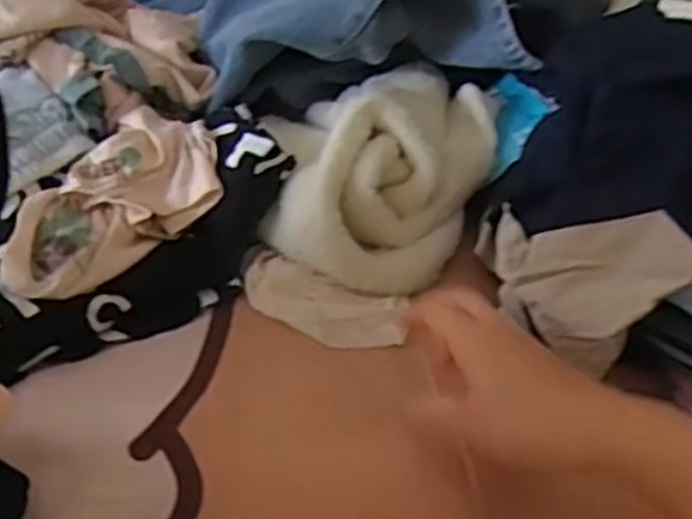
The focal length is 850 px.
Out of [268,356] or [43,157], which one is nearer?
[268,356]

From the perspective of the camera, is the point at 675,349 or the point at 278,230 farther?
the point at 278,230

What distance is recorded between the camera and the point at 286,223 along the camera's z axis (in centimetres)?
59.7

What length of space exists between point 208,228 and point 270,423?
0.539 ft

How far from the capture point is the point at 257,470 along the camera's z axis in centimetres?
47.3

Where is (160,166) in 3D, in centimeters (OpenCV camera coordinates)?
(-13.1, -6.6, 60.5)

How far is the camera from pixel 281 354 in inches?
21.48

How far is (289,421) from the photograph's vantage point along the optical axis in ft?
1.651

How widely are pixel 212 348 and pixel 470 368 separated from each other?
19.2 cm

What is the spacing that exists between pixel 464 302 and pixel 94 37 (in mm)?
391

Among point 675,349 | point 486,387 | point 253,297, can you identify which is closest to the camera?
point 486,387

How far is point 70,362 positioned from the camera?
0.526m

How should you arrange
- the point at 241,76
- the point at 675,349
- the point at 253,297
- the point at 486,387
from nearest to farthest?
the point at 486,387, the point at 675,349, the point at 253,297, the point at 241,76

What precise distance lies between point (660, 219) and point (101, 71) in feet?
1.392

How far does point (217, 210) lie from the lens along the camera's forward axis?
60.2cm

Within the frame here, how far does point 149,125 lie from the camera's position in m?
0.628

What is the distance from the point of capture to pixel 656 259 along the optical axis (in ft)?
1.637

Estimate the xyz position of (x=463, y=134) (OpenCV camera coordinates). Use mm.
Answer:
(95, -101, 690)

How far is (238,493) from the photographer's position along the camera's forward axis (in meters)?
0.460

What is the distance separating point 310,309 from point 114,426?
6.08 inches

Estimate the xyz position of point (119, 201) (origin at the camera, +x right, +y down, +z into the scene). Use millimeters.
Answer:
(-154, -39, 582)

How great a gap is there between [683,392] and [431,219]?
209mm

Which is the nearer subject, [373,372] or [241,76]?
[373,372]
